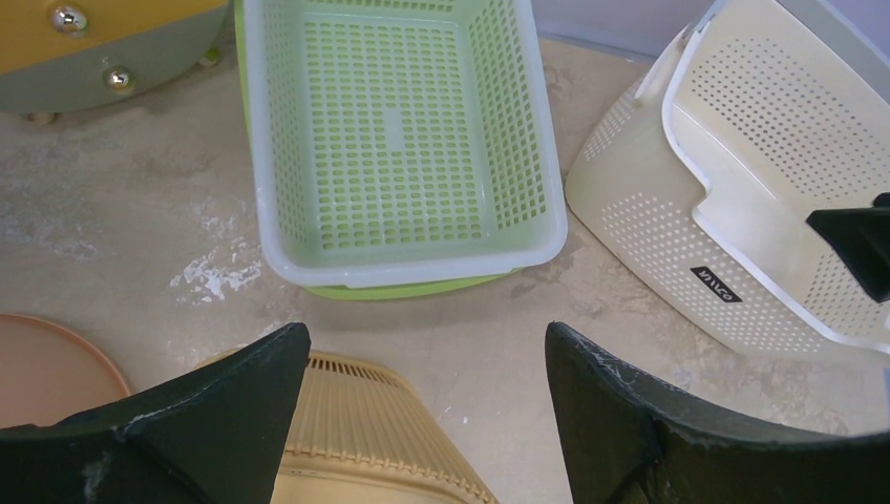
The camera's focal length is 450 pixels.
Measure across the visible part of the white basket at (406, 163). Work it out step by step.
Physical span ~ 26.5 cm
Edges: (253, 148), (551, 125)
Apparent span = sqrt((551 - 253)**2 + (148 - 125)**2) = 299 px
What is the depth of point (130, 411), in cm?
7.3
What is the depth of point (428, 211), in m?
0.49
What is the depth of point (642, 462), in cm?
8.2
